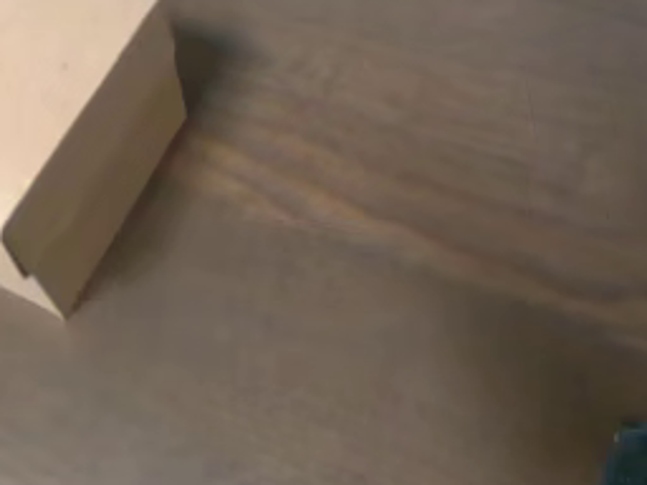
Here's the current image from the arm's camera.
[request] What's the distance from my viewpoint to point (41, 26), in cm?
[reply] Around 34.8 centimetres
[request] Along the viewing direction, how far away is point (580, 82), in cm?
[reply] Around 46.3 centimetres
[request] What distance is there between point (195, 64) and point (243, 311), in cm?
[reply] Around 15.5 centimetres
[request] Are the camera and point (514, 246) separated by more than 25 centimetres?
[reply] Yes
